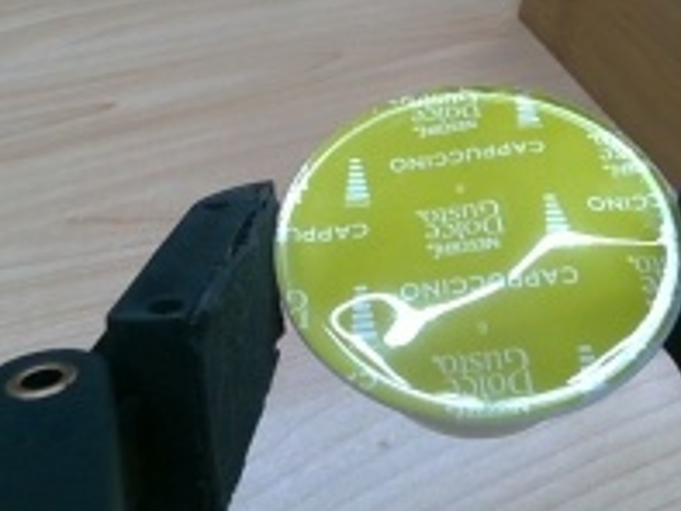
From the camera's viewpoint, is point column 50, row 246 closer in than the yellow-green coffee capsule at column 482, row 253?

no

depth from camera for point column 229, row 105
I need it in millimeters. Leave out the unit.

308

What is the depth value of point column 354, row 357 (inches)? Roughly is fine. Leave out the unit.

3

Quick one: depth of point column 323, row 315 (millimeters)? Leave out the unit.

84

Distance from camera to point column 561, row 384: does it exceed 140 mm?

no

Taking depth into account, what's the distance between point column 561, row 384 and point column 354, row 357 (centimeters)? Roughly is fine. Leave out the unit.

2

